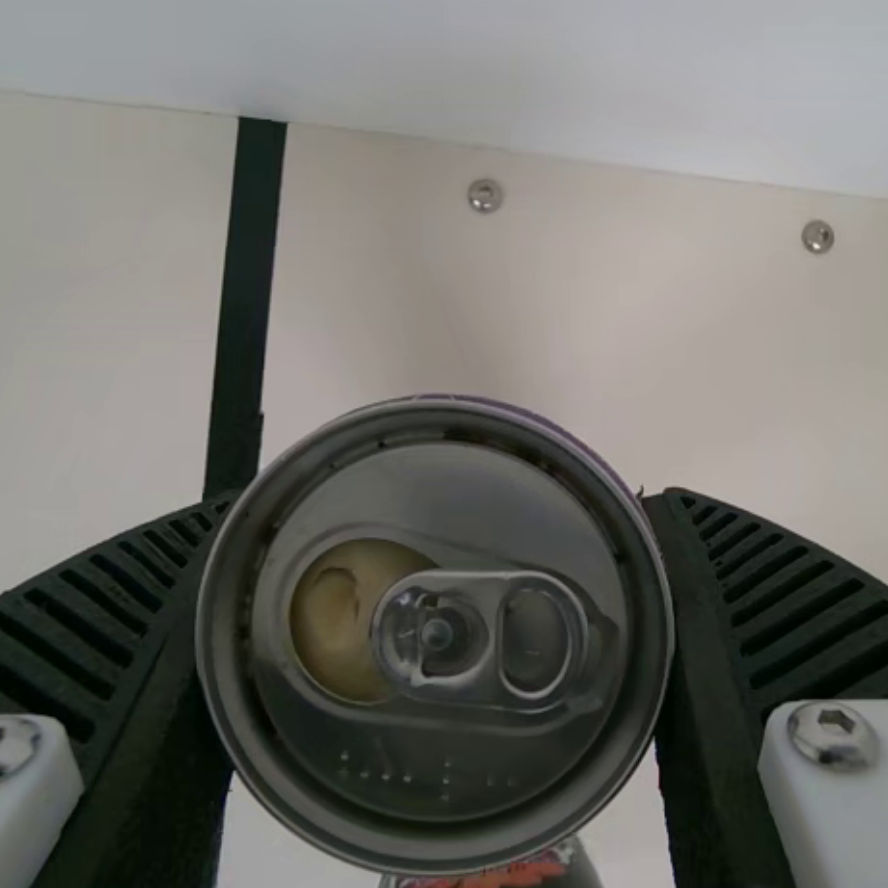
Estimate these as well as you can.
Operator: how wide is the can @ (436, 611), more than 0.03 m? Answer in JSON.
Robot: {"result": true}
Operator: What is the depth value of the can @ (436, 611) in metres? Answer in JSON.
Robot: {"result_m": 0.085}
